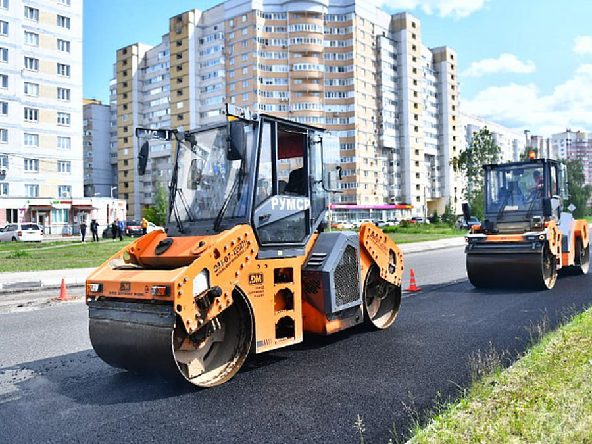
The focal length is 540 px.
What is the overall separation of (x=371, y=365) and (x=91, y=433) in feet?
9.02

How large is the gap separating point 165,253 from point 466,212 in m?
8.59

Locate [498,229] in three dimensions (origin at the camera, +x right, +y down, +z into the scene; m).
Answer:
(4.33, 0.15, 11.28)

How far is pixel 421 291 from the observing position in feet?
36.8

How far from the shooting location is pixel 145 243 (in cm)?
570

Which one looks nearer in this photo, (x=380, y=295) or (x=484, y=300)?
(x=380, y=295)

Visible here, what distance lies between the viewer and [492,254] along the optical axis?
1068 centimetres

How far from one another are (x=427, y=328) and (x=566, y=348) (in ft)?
7.39

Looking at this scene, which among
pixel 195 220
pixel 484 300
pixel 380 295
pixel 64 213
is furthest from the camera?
pixel 64 213

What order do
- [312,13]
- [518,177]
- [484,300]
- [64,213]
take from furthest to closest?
[312,13] → [64,213] → [518,177] → [484,300]

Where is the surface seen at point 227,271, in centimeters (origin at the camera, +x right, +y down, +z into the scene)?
(-61, 45, 492)

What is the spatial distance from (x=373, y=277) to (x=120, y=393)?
3621 millimetres

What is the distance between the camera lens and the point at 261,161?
569 cm

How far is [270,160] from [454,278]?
885 centimetres

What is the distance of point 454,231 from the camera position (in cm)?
4496

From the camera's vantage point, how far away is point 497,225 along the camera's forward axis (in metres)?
11.4

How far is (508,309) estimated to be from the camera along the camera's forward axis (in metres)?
8.51

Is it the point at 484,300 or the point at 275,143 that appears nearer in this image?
the point at 275,143

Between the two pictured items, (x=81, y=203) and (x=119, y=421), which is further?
(x=81, y=203)

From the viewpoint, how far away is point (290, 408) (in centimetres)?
439

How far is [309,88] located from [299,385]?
74842 mm

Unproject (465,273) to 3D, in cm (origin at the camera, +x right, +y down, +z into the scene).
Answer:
(462, 140, 1441)

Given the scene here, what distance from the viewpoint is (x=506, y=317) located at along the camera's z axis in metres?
7.84
